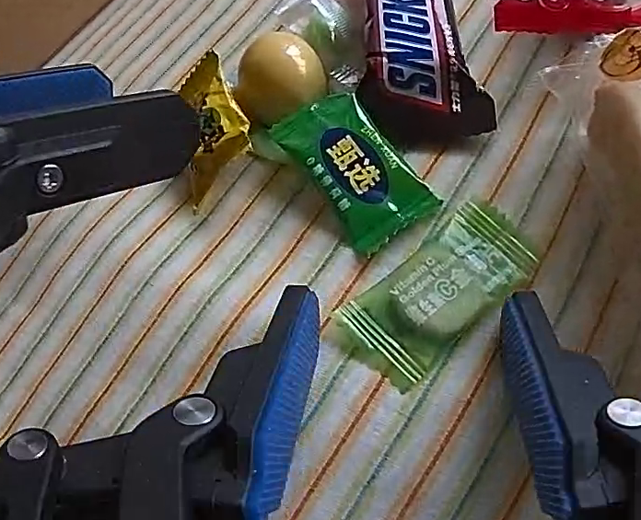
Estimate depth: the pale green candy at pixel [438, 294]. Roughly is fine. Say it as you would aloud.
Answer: Five inches
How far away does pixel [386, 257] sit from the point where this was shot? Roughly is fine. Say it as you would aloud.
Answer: Five inches
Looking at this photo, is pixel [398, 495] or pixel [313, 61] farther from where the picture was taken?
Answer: Pixel [313, 61]
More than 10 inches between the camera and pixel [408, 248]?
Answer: No
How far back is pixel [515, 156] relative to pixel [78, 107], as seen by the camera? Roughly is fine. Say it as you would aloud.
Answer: Two inches
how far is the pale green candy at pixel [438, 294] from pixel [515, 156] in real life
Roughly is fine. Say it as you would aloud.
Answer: Two inches
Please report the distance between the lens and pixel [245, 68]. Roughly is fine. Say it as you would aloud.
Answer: Six inches
